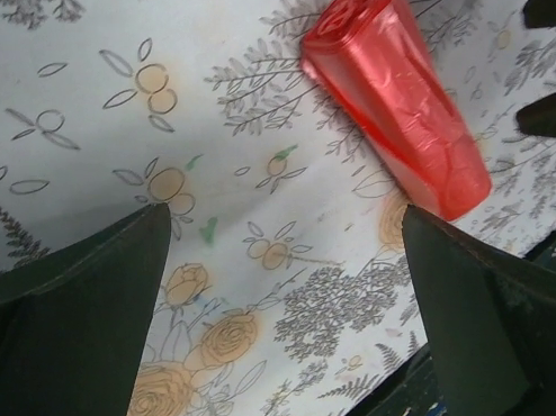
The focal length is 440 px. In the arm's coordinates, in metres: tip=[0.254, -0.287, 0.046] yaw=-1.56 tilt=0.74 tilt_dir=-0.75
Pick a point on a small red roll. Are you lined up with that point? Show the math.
Small red roll: pixel (365, 52)
Where the gripper would land if lowered vertically: (251, 188)
Offset right in the picture ≈ 0.030 m
Offset up in the picture ≈ 0.053 m
Picture right, in the arm's axes = (cos(yaw), sin(yaw)) = (cos(-1.56), sin(-1.56)) = (0.011, -1.000)
Picture up, in the arm's axes = (-sin(yaw), cos(yaw)) = (1.000, 0.011)
Move = offset right × picture right + offset up × picture up = 0.030 × (0.011, -1.000) + 0.053 × (1.000, 0.011) = (0.053, -0.029) m
Target = tip + move = (0.254, -0.287) + (0.053, -0.029) = (0.307, -0.316) m
Distance to move = √(0.053² + (-0.029)²) = 0.060 m
Lined up (within 0.02 m)? 0.060 ≥ 0.02, so no
